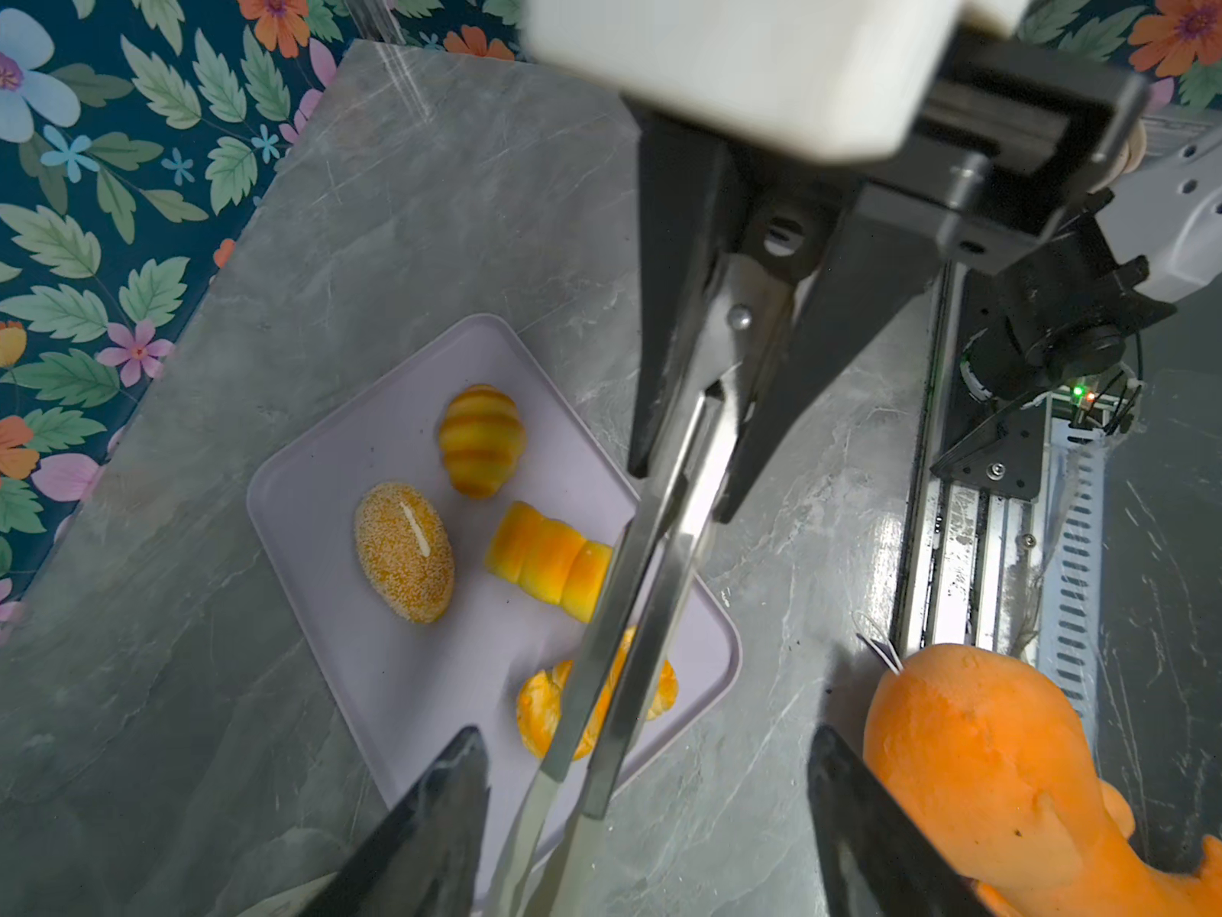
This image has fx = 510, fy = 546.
> Would it be wrong to say the speckled bun at <401, 539> is in the left half of the picture? Answer in JSON.
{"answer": "no"}
> Is a small rightward camera yaw a good way to centre the lilac tray at <416, 679>? Answer in JSON.
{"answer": "no"}
